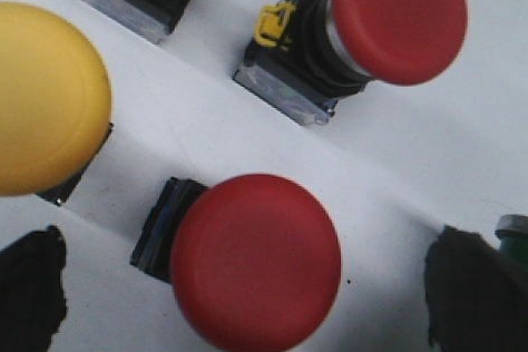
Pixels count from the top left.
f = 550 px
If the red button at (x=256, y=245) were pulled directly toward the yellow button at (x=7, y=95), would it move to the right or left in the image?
left
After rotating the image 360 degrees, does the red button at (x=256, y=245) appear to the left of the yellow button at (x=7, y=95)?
no
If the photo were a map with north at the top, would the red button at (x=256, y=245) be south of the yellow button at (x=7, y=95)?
yes
